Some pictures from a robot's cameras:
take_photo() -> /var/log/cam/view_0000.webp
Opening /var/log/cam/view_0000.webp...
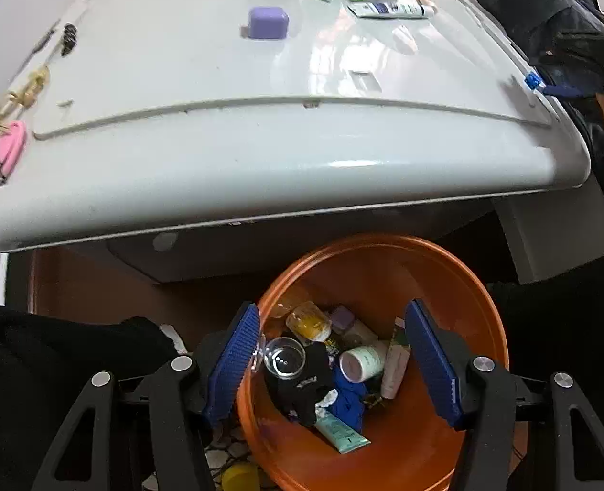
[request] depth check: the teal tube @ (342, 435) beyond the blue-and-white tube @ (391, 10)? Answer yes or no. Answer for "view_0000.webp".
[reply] yes
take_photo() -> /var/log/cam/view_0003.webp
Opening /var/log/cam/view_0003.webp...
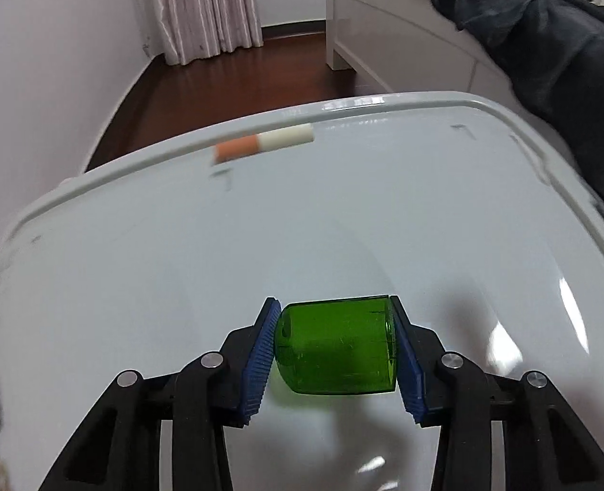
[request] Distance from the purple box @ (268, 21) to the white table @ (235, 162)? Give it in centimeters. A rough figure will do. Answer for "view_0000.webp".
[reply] approximately 13 centimetres
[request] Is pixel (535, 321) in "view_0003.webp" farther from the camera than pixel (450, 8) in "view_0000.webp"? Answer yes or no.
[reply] no
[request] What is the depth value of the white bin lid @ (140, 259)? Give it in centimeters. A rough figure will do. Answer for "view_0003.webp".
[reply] approximately 19 centimetres
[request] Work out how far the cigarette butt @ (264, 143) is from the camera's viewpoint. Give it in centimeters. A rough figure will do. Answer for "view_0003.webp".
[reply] approximately 23 centimetres
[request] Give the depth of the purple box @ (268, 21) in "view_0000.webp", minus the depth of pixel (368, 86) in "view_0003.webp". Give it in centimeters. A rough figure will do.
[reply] -87 centimetres
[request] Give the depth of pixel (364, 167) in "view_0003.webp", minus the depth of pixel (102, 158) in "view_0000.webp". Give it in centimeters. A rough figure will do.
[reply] 8 centimetres
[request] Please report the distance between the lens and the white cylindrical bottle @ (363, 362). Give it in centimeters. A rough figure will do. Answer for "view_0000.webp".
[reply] approximately 35 centimetres
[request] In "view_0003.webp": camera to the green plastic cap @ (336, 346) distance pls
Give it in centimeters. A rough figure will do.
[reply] approximately 10 centimetres
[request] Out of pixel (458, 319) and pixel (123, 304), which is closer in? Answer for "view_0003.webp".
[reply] pixel (458, 319)
